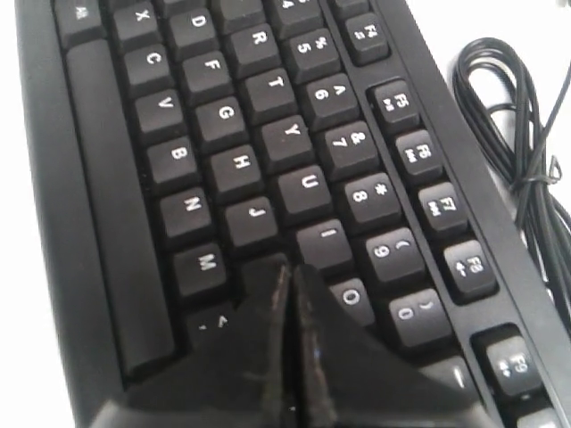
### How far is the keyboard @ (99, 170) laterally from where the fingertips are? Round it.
Left: 6 centimetres.

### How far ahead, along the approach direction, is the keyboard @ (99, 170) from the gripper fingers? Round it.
Roughly 4 centimetres.

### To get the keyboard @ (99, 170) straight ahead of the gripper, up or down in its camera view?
Up.

